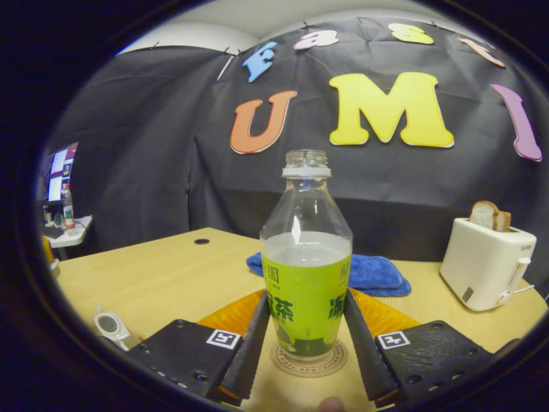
**Question:** what is distance of the bottle at (306, 269) to the camera
A. 9 centimetres B. 18 centimetres
**Answer:** A.

**Question:** How far is point (231, 260) from the bottle at (306, 269)?
A. 19 centimetres B. 42 centimetres C. 9 centimetres
**Answer:** B.

**Question:** From the camera, how far is point (408, 255)?
A. 39 centimetres B. 84 centimetres C. 18 centimetres
**Answer:** A.

